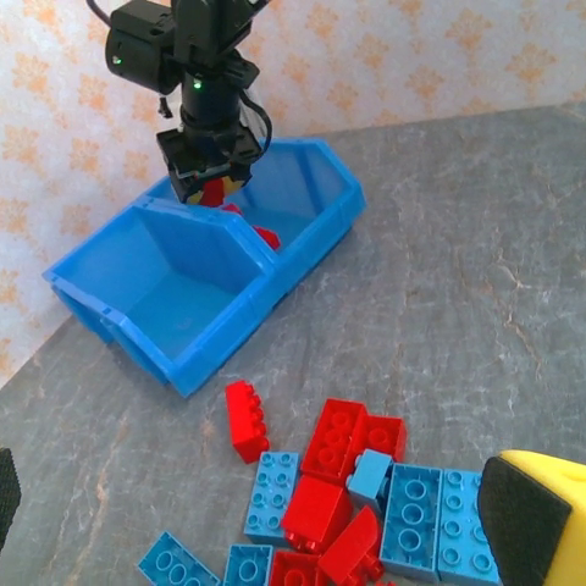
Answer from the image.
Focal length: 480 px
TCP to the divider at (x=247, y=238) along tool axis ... 0.389 meters
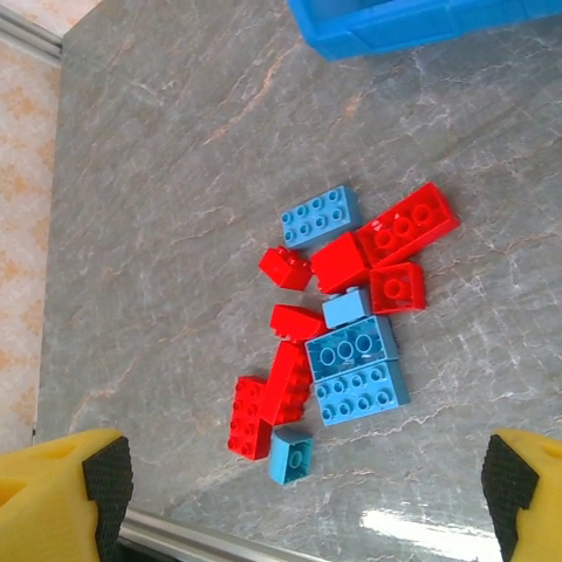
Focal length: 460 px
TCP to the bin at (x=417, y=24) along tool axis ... 0.277 meters
